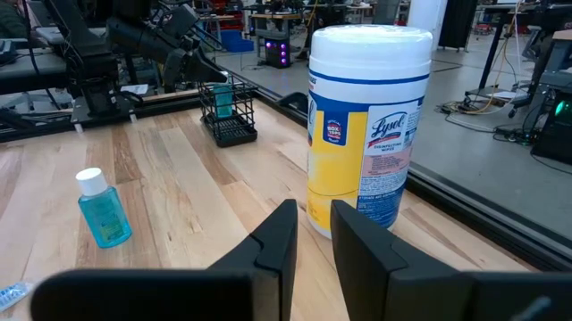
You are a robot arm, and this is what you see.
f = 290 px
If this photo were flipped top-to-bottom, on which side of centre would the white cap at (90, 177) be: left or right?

Left

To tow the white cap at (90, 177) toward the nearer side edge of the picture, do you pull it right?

No

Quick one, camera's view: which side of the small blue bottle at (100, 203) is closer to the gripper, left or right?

Right

